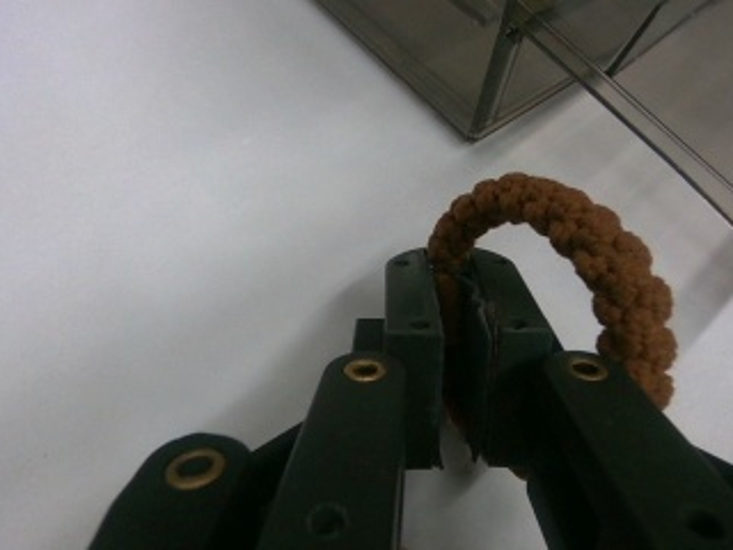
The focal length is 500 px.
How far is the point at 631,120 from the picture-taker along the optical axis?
97 mm

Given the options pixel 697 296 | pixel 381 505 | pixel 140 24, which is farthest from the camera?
pixel 140 24

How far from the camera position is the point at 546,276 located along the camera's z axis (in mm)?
119

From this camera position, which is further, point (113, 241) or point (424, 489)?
point (113, 241)

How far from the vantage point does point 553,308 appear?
0.377ft

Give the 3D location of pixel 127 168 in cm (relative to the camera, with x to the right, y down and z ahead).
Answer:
(-6.0, -2.7, 13.0)

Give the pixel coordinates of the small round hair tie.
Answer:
(587,257)

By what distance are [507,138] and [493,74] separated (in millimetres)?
26

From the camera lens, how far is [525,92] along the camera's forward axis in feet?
0.427

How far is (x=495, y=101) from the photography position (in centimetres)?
12.3

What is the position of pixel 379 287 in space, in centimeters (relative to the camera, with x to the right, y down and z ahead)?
(0.3, 0.3, 11.7)

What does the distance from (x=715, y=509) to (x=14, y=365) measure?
122mm

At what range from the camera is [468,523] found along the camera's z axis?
0.095 m

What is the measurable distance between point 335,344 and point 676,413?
0.077 m

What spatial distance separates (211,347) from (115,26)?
109 mm

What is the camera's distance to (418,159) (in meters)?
0.134

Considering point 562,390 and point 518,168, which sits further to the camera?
point 518,168

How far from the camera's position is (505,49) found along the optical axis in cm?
10.9
